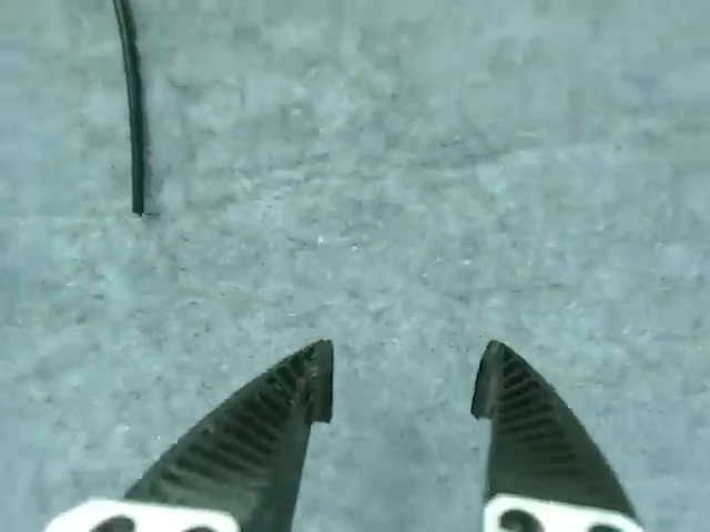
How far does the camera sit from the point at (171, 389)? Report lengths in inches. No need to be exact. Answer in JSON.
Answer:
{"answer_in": 7}
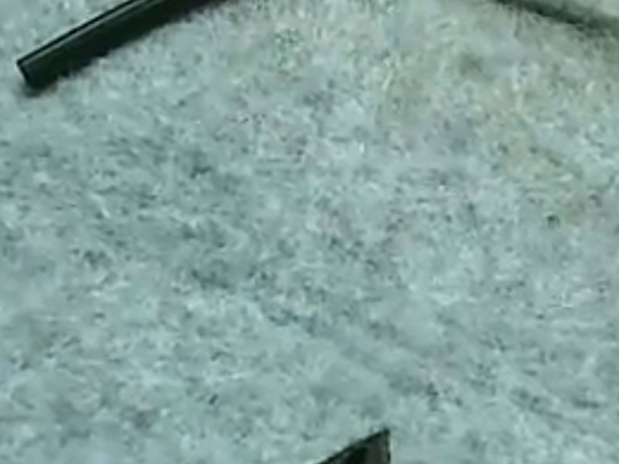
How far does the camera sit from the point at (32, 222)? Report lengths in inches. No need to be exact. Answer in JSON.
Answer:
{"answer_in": 6}
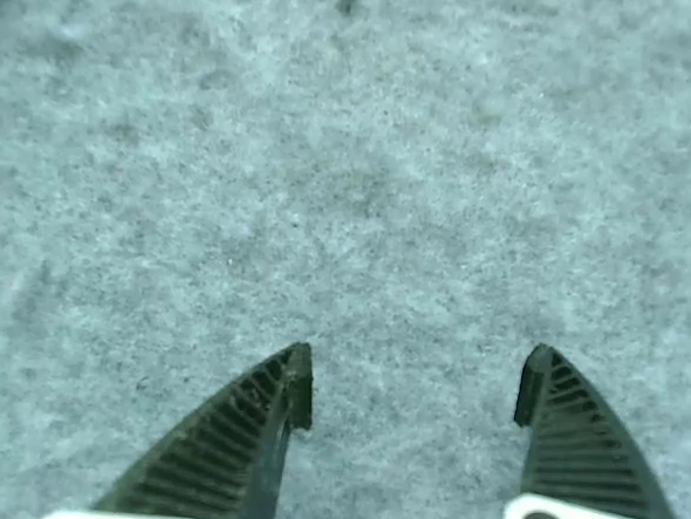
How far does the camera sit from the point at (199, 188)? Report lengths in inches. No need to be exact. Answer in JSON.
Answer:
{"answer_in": 5}
